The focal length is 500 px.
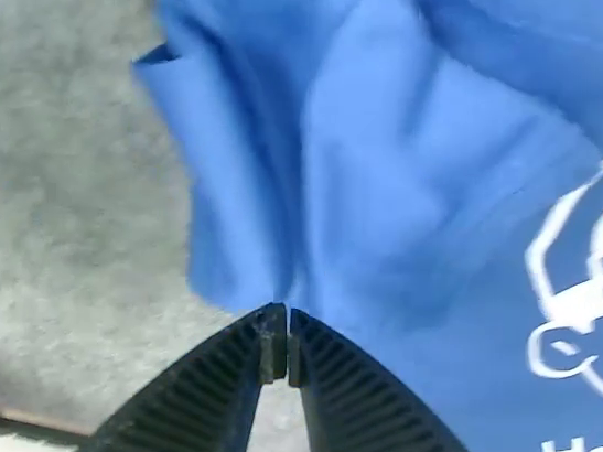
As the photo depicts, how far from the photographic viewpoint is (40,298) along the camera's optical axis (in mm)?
216

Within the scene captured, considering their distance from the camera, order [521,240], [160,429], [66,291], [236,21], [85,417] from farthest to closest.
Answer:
[85,417] > [66,291] > [521,240] > [236,21] > [160,429]

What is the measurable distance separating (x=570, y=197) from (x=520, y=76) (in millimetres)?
48

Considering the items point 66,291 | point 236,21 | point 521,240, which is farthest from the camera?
point 66,291

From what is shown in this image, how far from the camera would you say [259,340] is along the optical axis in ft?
0.382

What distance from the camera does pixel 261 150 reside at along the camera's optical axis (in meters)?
0.169

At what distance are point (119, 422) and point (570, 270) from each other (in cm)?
17.3

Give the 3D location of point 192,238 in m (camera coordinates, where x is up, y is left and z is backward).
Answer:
(-0.005, 0.043, -0.197)

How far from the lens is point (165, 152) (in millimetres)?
184

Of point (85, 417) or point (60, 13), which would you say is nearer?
point (60, 13)

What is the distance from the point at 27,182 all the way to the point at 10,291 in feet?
0.175

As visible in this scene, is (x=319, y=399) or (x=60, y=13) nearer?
(x=319, y=399)

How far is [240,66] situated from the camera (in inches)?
6.23

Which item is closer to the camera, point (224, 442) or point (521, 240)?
point (224, 442)

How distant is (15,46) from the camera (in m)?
0.171

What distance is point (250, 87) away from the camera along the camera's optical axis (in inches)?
6.36

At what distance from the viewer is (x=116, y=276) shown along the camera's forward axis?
20.8 centimetres

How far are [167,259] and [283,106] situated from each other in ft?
0.267

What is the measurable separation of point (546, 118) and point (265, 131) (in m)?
0.090

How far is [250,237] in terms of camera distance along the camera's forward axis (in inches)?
6.94

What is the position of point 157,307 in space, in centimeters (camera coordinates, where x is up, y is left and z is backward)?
(-3.5, 6.2, -21.4)

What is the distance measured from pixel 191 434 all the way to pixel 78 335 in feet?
0.519

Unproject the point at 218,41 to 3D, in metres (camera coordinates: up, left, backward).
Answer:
(0.056, 0.025, -0.153)
